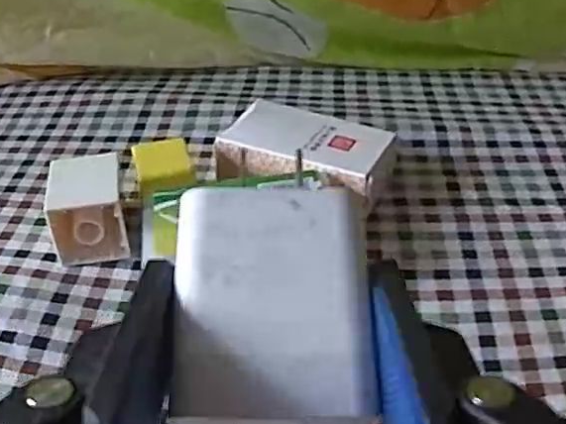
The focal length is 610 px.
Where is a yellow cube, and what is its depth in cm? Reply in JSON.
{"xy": [160, 166], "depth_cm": 26.2}
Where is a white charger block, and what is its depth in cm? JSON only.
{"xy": [269, 310], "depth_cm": 10.5}
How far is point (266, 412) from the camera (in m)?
0.095
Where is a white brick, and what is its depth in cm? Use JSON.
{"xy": [87, 211], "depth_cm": 23.5}
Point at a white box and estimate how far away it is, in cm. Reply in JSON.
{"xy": [308, 147], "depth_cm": 27.7}
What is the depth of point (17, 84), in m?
0.389
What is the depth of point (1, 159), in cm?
31.9
